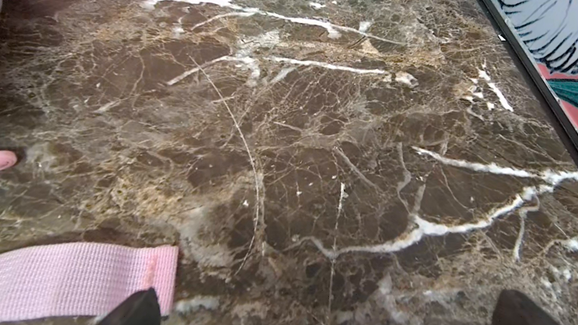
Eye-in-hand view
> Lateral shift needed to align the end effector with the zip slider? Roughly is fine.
6 inches to the left
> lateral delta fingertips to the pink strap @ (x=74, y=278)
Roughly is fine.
4 inches to the left
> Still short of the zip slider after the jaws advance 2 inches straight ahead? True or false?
true
